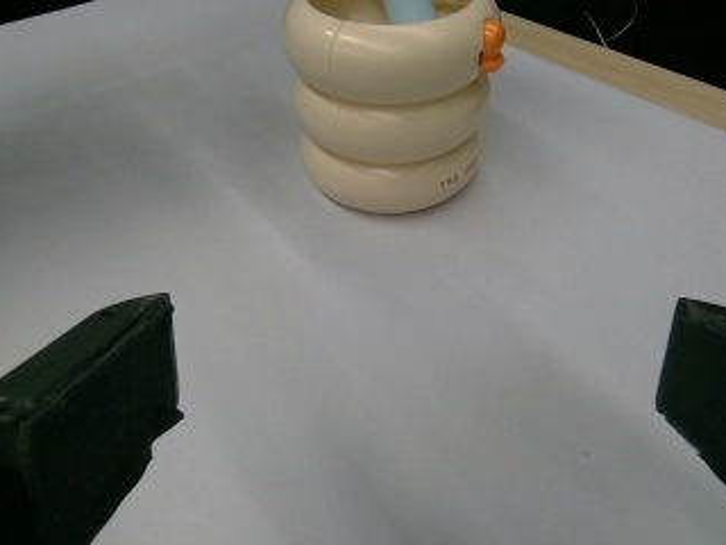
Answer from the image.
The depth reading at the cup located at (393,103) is 21.8 centimeters.
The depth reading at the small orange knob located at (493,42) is 21.3 centimeters.
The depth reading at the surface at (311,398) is 20.0 centimeters.
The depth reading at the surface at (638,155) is 29.5 centimeters.
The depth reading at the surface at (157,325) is 7.8 centimeters.
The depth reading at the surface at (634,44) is 141.9 centimeters.
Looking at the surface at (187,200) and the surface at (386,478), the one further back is the surface at (187,200).
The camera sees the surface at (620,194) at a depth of 27.3 centimeters.
